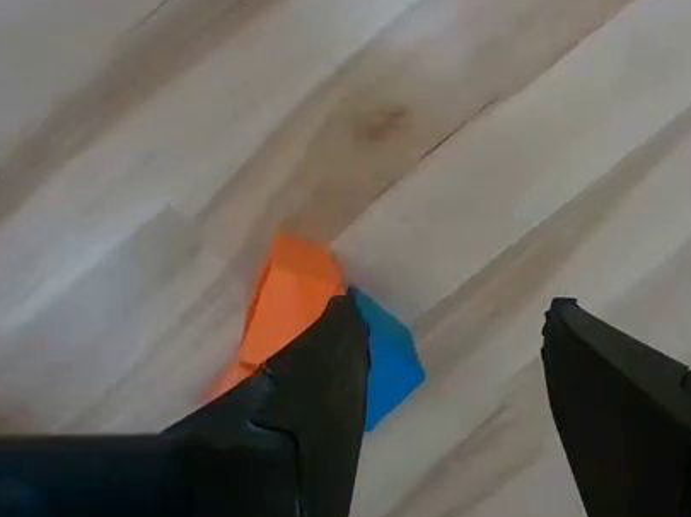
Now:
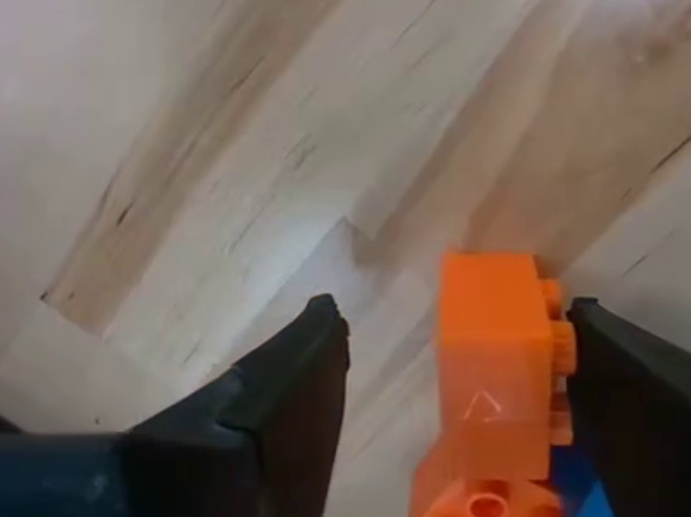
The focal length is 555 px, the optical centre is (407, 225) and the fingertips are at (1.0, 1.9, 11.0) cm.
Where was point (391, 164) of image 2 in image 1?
[208, 174]
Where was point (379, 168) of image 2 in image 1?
[200, 175]
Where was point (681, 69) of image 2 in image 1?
[387, 146]
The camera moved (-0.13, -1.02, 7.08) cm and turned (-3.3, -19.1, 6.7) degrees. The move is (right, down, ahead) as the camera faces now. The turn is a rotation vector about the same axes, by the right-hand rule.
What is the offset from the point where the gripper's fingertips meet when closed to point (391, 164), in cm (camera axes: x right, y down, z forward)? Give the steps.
Match in image 1: (208, 174)
Lens distortion: small
Without the rotation = (208, 174) rotated by (3.3, 19.1, -6.7) degrees = (394, 157)
Parallax in y = 157 − 164 = -7 px, too small to triangulate
Depth by eye ≈ 11.4 cm
Right of the camera = (x − centre x) × depth ÷ focal length = (391 − 407) × 11.4 ÷ 555 = -0.3 cm
Down from the camera = (y − centre y) × depth ÷ focal length = (164 − 225) × 11.4 ÷ 555 = -1.3 cm
From the fingertips = (right, down, depth) − fingertips = (-0.3, -1.3, 11.4) − (1.0, 1.9, 11.0) = (-1.3, -3.2, 0.4) cm
If I closed now, would that point be between the fingertips? no
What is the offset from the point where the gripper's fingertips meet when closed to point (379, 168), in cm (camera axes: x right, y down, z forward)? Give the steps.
Match in image 1: (200, 175)
Lens distortion: small
Without the rotation = (200, 175) rotated by (3.3, 19.1, -6.7) degrees = (387, 159)
Parallax in y = 159 − 168 = -9 px, too small to triangulate
Depth by eye ≈ 11.4 cm
Right of the camera = (x − centre x) × depth ÷ focal length = (379 − 407) × 11.4 ÷ 555 = -0.6 cm
Down from the camera = (y − centre y) × depth ÷ focal length = (168 − 225) × 11.4 ÷ 555 = -1.2 cm
From the fingertips = (right, down, depth) − fingertips = (-0.6, -1.2, 11.4) − (1.0, 1.9, 11.0) = (-1.6, -3.1, 0.4) cm
If I closed now, would that point be between the fingertips? no
